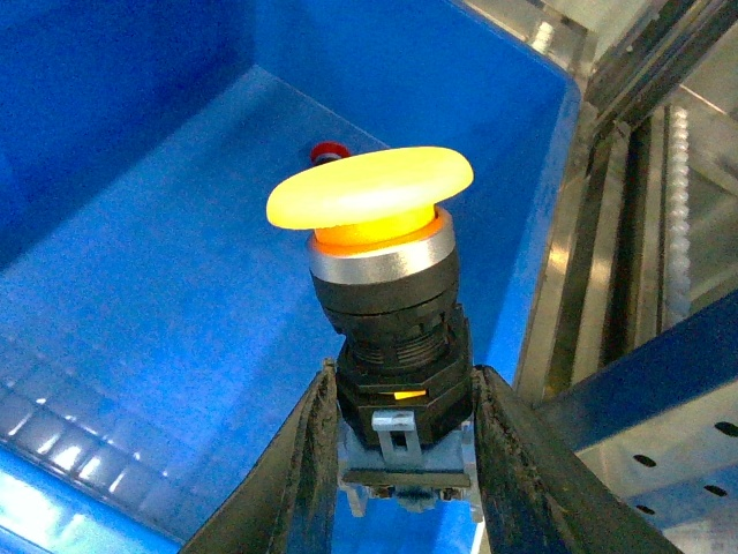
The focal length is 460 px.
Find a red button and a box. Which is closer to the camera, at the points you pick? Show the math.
Red button: pixel (329, 151), depth ≈ 47.1 cm
Box: pixel (174, 290), depth ≈ 36.0 cm
Depths: 36.0 < 47.1
Answer: box
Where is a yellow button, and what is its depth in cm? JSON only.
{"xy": [375, 196], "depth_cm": 7.8}
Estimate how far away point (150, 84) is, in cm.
39.8
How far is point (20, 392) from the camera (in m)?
0.285
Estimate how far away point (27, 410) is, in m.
0.281
